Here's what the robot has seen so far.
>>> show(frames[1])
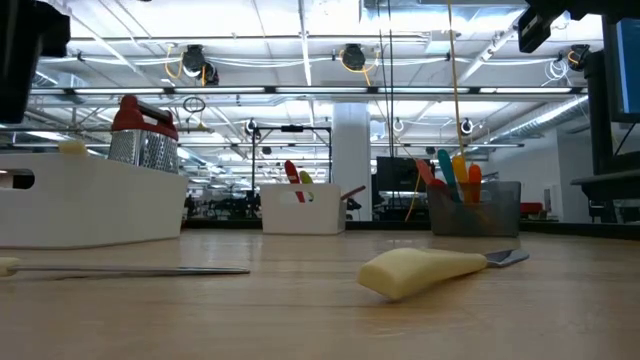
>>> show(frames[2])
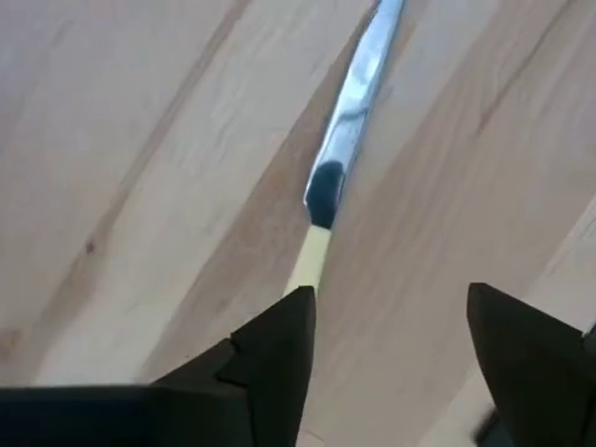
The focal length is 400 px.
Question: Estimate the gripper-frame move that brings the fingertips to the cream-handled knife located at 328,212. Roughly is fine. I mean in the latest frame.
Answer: left: 2 cm / up: 0 cm / forward: 7 cm

